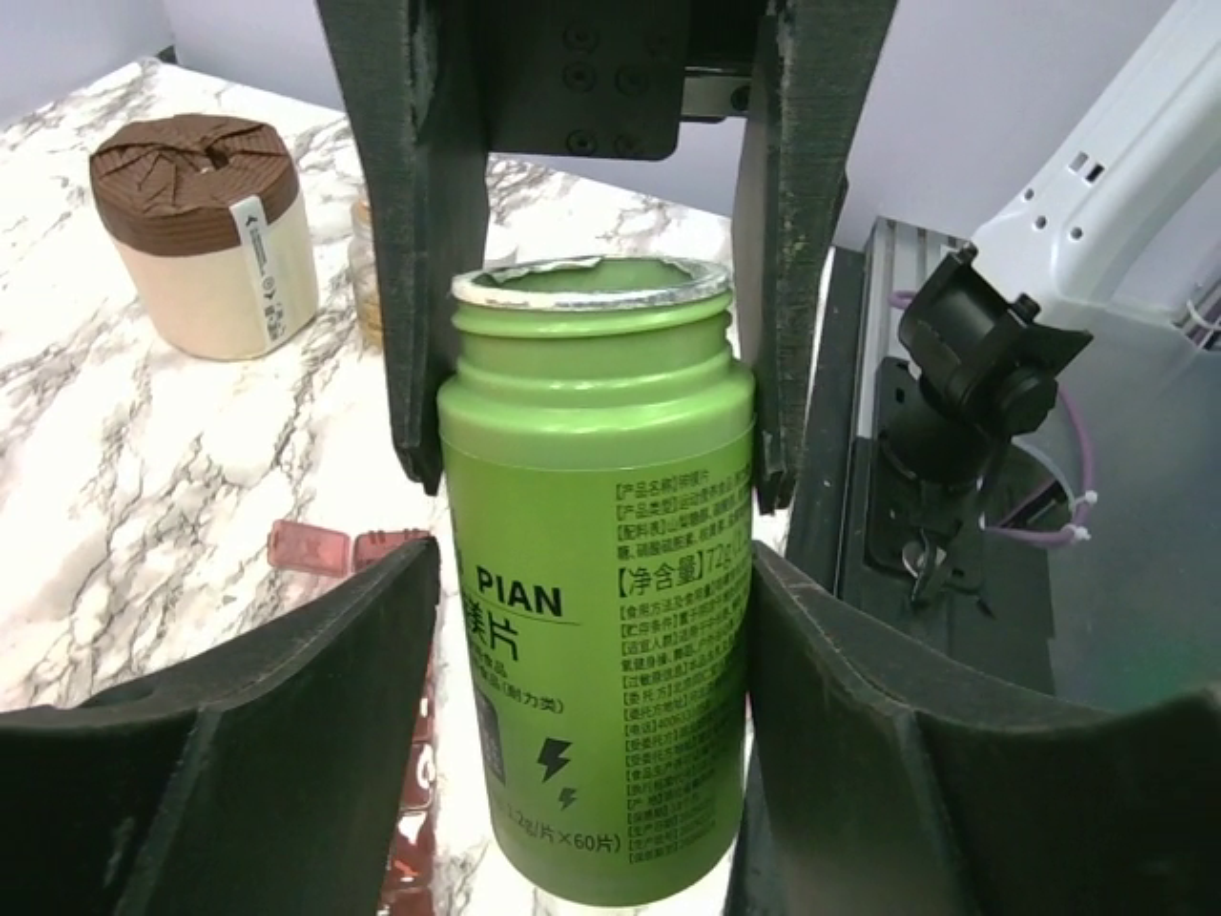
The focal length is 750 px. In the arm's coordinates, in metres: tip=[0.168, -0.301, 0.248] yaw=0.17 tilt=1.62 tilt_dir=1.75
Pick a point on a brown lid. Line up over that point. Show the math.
Brown lid: at (166, 180)
Where the gripper would land: (540, 876)
Error right in the picture ≈ -0.235 m
Error up in the picture ≈ 0.311 m
Picture right, in the arm's axes = (cos(yaw), sin(yaw)) = (cos(0.17), sin(0.17)) = (0.986, 0.169)
Picture up, in the arm's axes = (-sin(yaw), cos(yaw)) = (-0.169, 0.986)
Move = error right × picture right + error up × picture up = -0.235 × (0.986, 0.169) + 0.311 × (-0.169, 0.986) = (-0.284, 0.267) m
Target = tip + move = (0.168, -0.301) + (-0.284, 0.267) = (-0.116, -0.034) m
Length of the move = √((-0.284)² + 0.267²) = 0.390 m
Lined up already (within 0.02 m)? 0.390 ≥ 0.02, so no
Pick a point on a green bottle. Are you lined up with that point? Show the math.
Green bottle: at (596, 405)
Where the gripper would land: (540, 876)
Error right in the picture ≈ -0.003 m
Error up in the picture ≈ -0.018 m (measured in the arm's xy plane; from this camera angle, the point appears above the landing spot)
Picture right, in the arm's axes = (cos(yaw), sin(yaw)) = (cos(0.17), sin(0.17)) = (0.986, 0.169)
Picture up, in the arm's axes = (-sin(yaw), cos(yaw)) = (-0.169, 0.986)
Move = error right × picture right + error up × picture up = -0.003 × (0.986, 0.169) + (-0.018) × (-0.169, 0.986) = (0.000, -0.018) m
Target = tip + move = (0.168, -0.301) + (0.000, -0.018) = (0.168, -0.319) m
Length of the move = √(0.000² + (-0.018)²) = 0.018 m
Lined up (within 0.02 m)? 0.018 < 0.02, so yes
